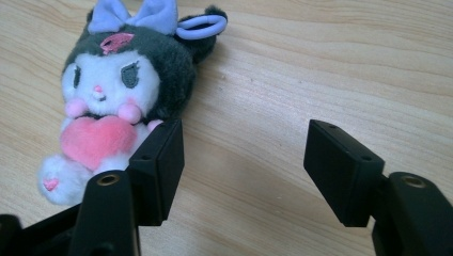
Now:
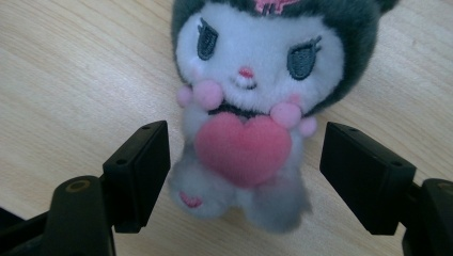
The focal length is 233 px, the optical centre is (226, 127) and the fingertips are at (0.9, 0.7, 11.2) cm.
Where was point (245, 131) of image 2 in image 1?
[93, 123]
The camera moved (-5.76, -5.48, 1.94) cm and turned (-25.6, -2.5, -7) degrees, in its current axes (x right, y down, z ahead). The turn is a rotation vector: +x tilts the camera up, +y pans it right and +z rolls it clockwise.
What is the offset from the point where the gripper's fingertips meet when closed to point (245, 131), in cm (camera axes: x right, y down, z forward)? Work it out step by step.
Same point in image 1: (93, 123)
Lens distortion: small
Without the rotation = (93, 123) rotated by (25.6, 2.5, 7) degrees = (98, -6)
Shift in x = 98 - 245 = -147 px
Pixels from centre = 98 - 226 = -128 px
Depth = (focal length * move right - pixels from centre * move ahead) / shift = (233 * (-5.76) - (-128) * 1.94) / (-147) = (-1342.08 - (-248.32)) / (-147) = -1093.76 / (-147) = 7.4 cm
Right of the camera = (x - centre x) * depth / focal length = (245 - 226) * 7.4 / 233 = 0.6 cm
Down from the camera = (y - centre y) * depth / focal length = (131 - 127) * 7.4 / 233 = 0.1 cm
Offset = (right, down, depth) - fingertips = (0.6, 0.1, 7.4) - (0.9, 0.7, 11.2) = (-0.3, -0.6, -3.8) cm
If I closed now, would that point be between the fingertips? maybe
